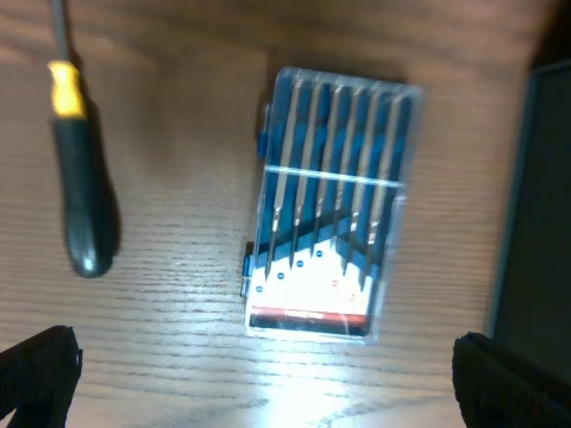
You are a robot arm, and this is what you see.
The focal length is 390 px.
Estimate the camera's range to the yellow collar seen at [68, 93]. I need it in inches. 6.7 inches
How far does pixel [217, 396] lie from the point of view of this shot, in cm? 22.1 centimeters
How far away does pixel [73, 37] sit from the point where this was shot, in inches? 7.0 inches
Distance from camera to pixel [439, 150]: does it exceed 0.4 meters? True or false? false
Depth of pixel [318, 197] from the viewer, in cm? 20.3 centimeters
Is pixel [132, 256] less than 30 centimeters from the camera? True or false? true
